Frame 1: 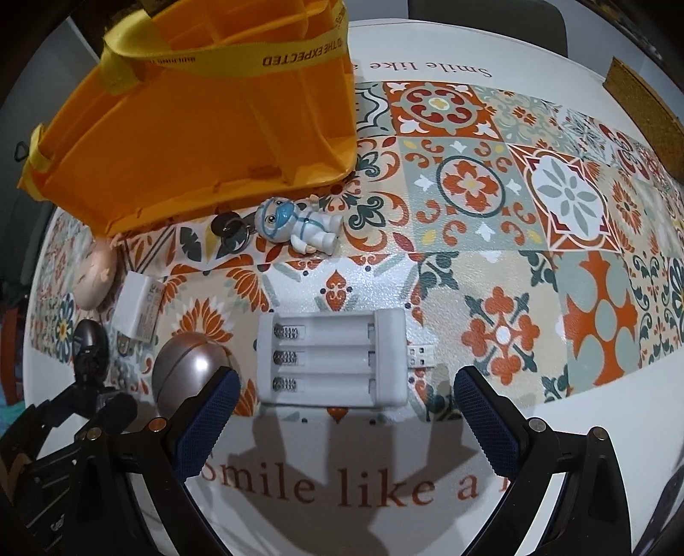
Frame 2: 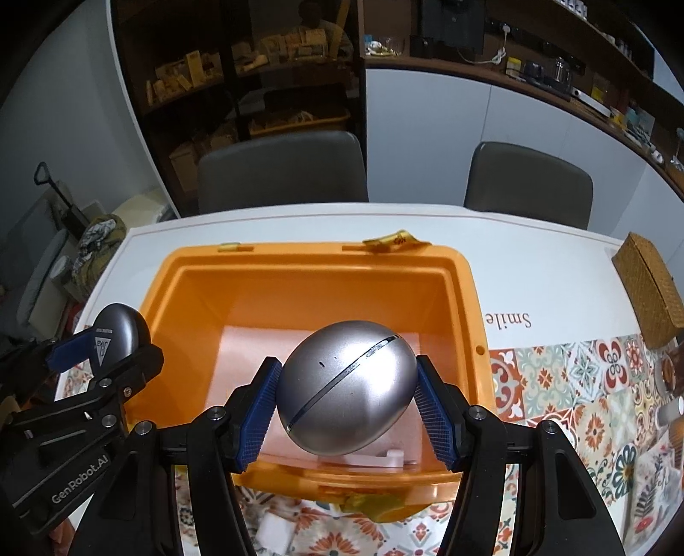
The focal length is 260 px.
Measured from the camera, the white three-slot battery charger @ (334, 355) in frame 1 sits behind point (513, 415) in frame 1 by 2.4 inches.
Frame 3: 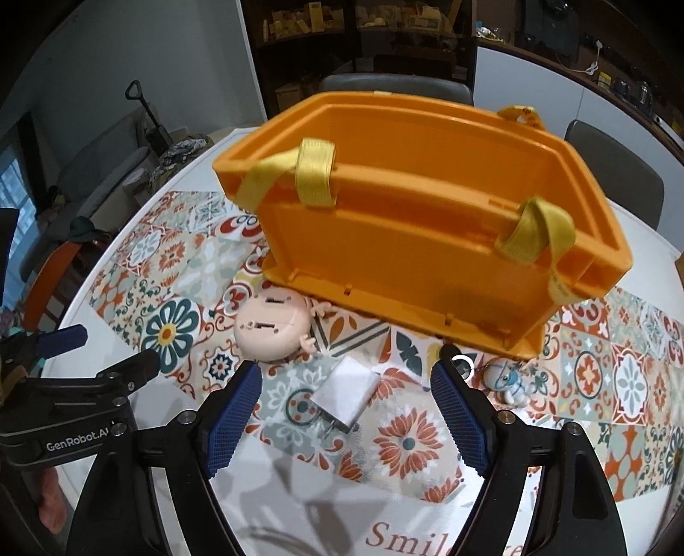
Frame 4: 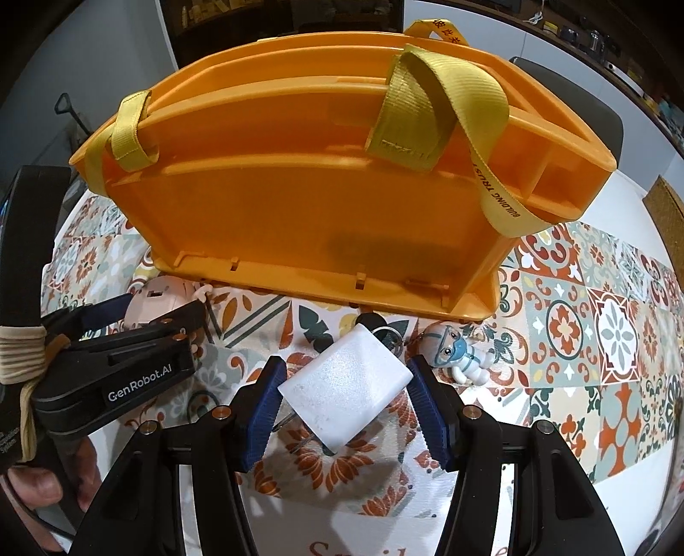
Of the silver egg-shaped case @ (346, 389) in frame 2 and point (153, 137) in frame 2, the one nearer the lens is the silver egg-shaped case @ (346, 389) in frame 2.
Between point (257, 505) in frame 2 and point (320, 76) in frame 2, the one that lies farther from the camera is point (320, 76) in frame 2.
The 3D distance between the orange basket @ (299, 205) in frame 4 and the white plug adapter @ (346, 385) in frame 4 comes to 3.2 inches.
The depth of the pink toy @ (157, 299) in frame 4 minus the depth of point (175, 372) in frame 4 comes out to 2.1 inches.
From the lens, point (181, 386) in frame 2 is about 9.1 inches away.
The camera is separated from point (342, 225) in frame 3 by 6.4 inches.
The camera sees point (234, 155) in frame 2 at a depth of 18.5 inches.
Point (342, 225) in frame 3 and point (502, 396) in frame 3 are 7.6 inches apart.
